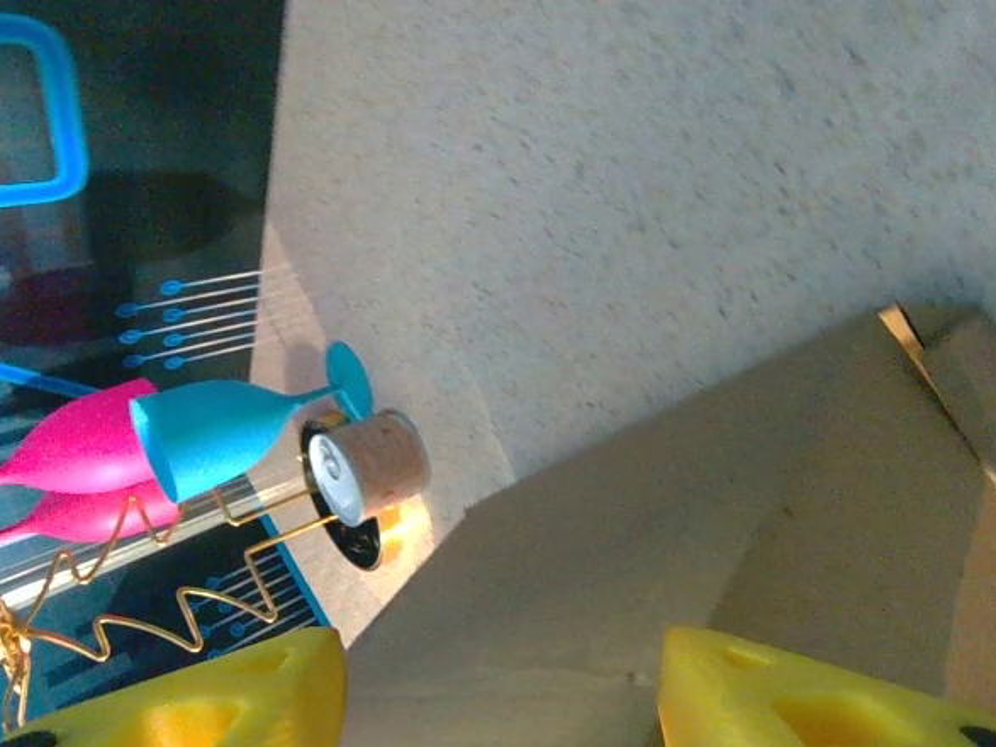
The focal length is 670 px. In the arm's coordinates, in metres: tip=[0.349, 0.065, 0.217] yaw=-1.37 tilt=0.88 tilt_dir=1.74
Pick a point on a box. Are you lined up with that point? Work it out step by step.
Box: at (811, 508)
Where the gripper would land if lowered vertically: (946, 372)
Offset right in the image ≈ 0.000 m
Offset up in the image ≈ -0.015 m
Image right, in the arm's axes = (cos(yaw), sin(yaw)) = (cos(-1.37), sin(-1.37)) = (0.199, -0.980)
Image up, in the arm's axes = (-sin(yaw), cos(yaw)) = (0.980, 0.199)
Move = offset right × image right + offset up × image up = 0.000 × (0.199, -0.980) + (-0.015) × (0.980, 0.199) = (-0.015, -0.003) m
New position = tip + move = (0.349, 0.065) + (-0.015, -0.003) = (0.334, 0.062) m
Distance to move = √((-0.015)² + (-0.003)²) = 0.015 m
Lined up (within 0.02 m)? 0.015 < 0.02, so yes
